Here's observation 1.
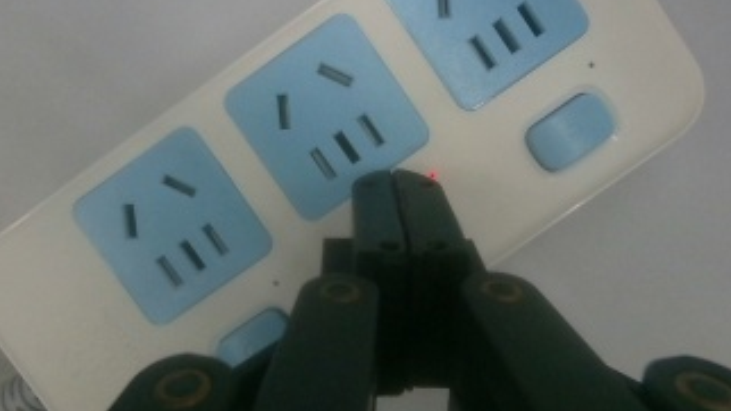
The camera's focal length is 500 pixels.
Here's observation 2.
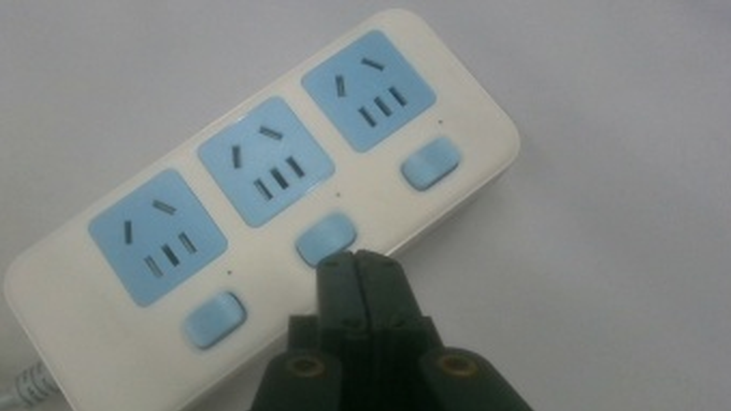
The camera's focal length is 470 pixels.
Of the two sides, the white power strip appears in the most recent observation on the left.
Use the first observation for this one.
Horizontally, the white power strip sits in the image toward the right.
